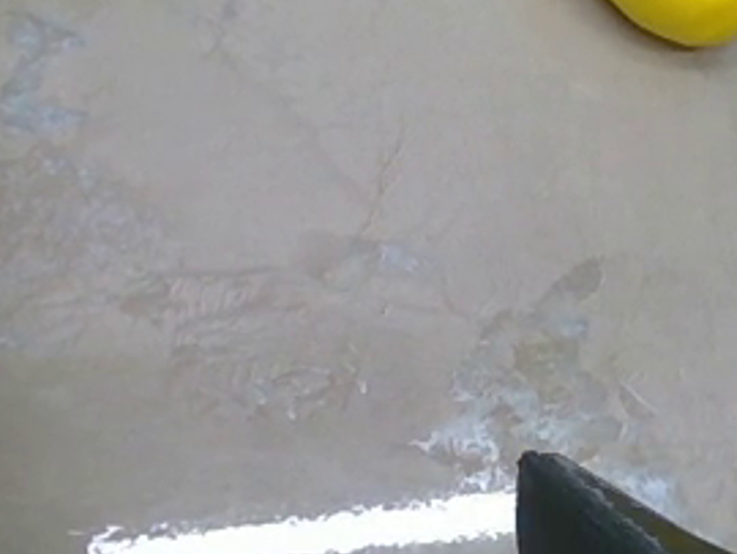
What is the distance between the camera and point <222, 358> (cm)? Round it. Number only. 40
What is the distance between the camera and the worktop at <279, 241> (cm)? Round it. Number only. 42
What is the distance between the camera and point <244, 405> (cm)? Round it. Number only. 39
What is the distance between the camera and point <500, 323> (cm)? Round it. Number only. 43
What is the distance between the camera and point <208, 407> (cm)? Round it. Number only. 39
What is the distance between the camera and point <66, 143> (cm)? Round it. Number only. 41
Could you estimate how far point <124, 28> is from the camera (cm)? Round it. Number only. 44
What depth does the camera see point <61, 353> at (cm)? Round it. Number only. 38
